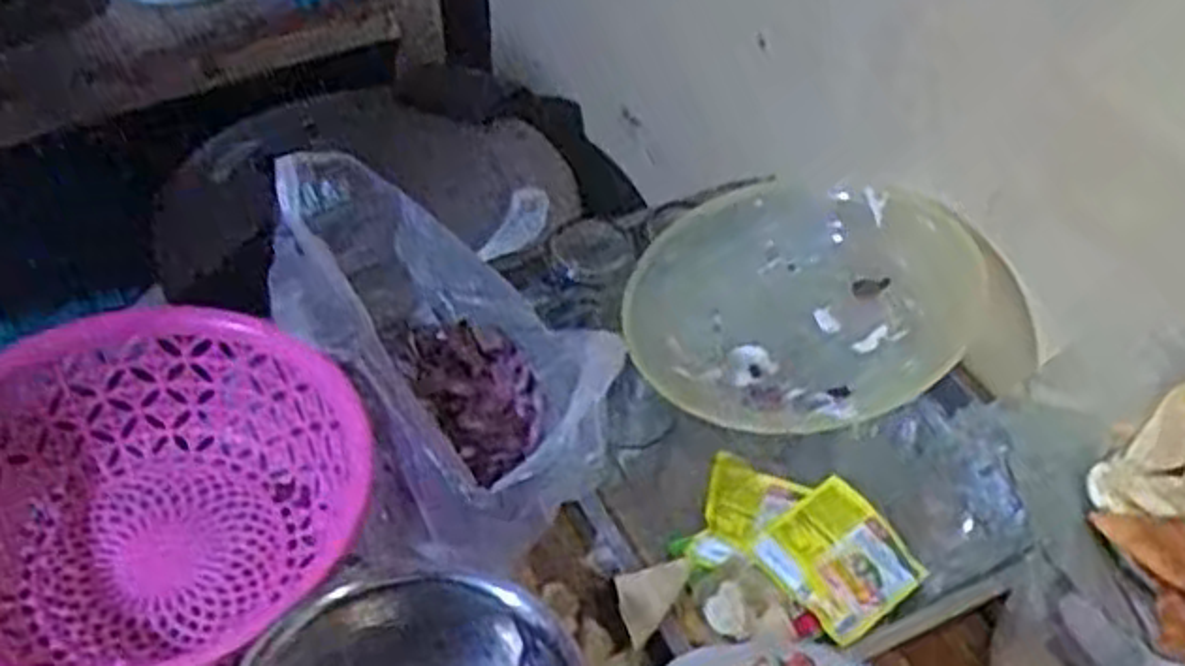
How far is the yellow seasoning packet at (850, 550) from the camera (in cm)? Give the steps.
Endpoints: (791, 504), (892, 611)
Actual span: about 9.1 cm
Span in pixels = sqrt((892 - 791)^2 + (611 - 504)^2) = 147 px
Focal length: about 1180 px
Depth = focal length * actual span / span in pixels = 1180 * 9.1 / 147 = 73.0 cm
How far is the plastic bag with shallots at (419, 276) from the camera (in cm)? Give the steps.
Endpoints: (372, 170), (372, 554)
Actual span: about 24.1 cm
Span in pixels = 554 - 170 = 384 px
Depth = focal length * actual span / span in pixels = 1180 * 24.1 / 384 = 74.1 cm
